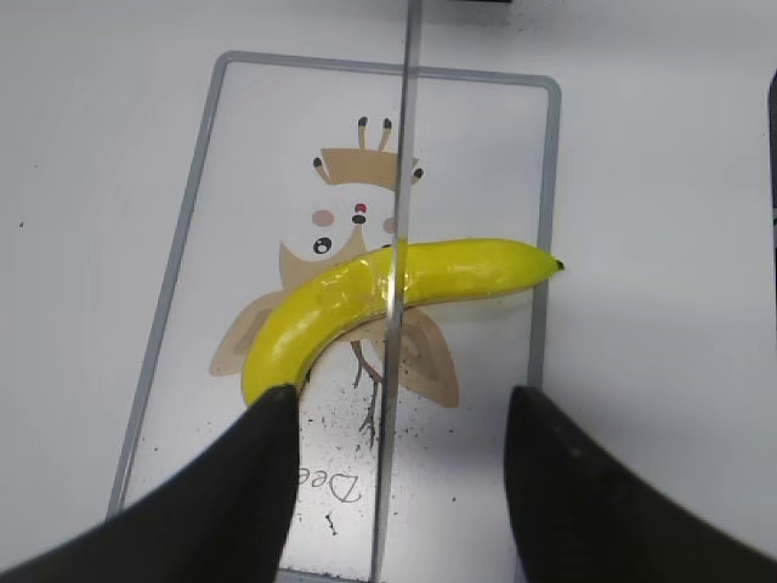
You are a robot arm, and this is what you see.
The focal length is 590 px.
The banana at pixel (x=346, y=296) sits 7.6 inches from the gripper's fingertips.
The thin blade at pixel (x=390, y=391) lies ahead of the gripper tips, along the gripper axis, by 7.2 inches.
